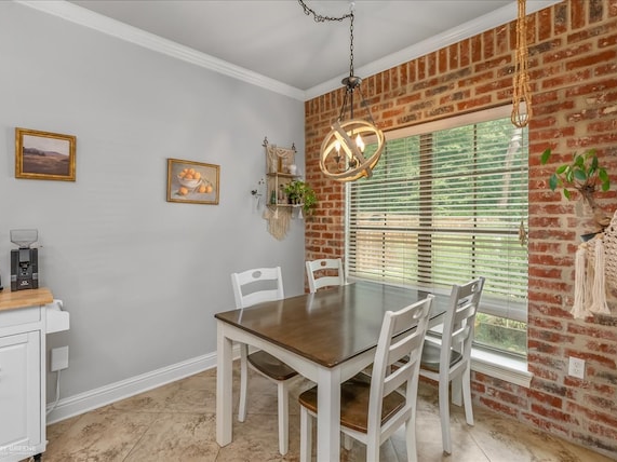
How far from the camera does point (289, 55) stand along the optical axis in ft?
9.05

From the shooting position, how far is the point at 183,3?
2091 millimetres

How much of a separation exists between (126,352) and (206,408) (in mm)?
727

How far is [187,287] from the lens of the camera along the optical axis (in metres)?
2.71

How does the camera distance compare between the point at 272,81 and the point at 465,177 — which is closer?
the point at 465,177

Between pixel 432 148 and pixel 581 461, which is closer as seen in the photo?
pixel 581 461

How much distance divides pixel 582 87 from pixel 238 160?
247cm

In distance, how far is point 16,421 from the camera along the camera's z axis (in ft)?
5.29

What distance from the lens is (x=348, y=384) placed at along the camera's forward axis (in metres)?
1.67

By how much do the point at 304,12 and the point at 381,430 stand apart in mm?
2450

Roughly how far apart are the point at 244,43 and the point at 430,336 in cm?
276

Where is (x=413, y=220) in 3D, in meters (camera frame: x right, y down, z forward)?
(0.88, -0.09, 2.77)

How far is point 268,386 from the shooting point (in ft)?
8.33

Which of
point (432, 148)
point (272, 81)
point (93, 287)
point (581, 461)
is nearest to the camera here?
point (581, 461)

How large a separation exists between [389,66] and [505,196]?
4.74ft

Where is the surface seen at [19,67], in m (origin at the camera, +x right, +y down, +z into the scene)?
(-1.73, -0.98, 1.94)

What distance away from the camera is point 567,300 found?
6.32 ft

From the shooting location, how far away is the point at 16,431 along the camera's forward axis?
63.5 inches

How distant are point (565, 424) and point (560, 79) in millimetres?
2017

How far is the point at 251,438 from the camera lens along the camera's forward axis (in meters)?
1.94

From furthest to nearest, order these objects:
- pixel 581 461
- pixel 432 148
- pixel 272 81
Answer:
pixel 272 81, pixel 432 148, pixel 581 461

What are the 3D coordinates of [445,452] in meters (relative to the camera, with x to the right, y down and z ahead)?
(0.76, 1.23, 1.83)

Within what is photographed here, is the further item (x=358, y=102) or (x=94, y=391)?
(x=358, y=102)
